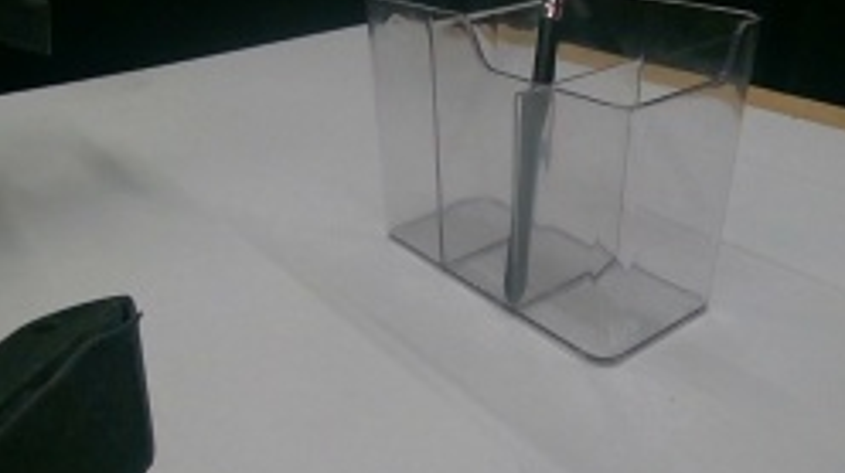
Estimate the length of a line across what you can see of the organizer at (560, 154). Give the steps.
True size ≈ 13.1 cm
Opposite edges: (381, 137), (727, 195)
Size in the image = √((727 - 381)² + (195 - 137)²) = 351 px
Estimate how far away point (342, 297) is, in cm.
28.2
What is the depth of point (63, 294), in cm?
28.9
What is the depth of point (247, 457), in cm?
21.0
